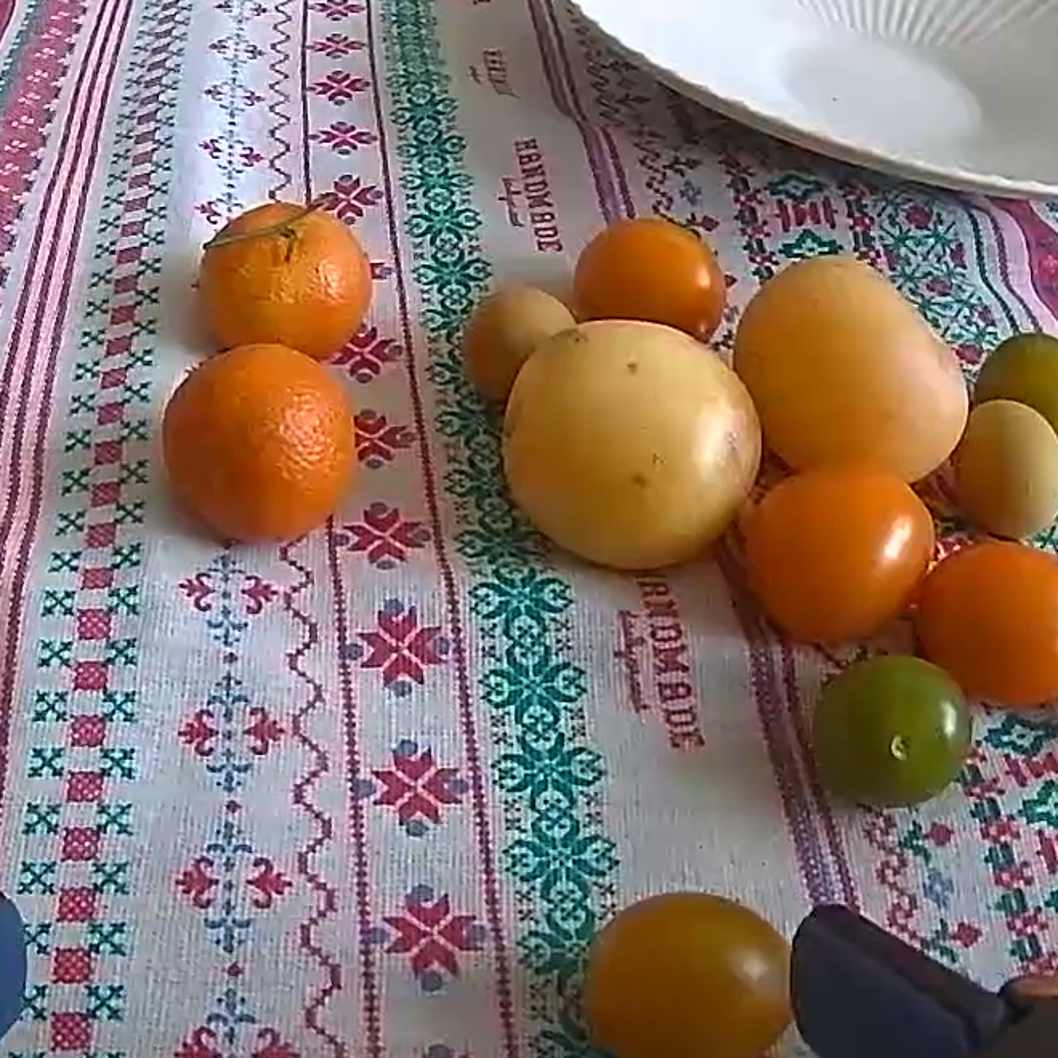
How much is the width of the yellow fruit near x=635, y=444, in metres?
Approx. 0.048 metres.
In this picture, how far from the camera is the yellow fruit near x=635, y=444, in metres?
Approx. 0.211 metres.
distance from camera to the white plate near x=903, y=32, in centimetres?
Approx. 34.5 centimetres.
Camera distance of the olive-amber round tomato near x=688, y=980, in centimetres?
Approx. 16.3 centimetres.
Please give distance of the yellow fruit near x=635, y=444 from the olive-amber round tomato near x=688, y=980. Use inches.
Approx. 3.8 inches.
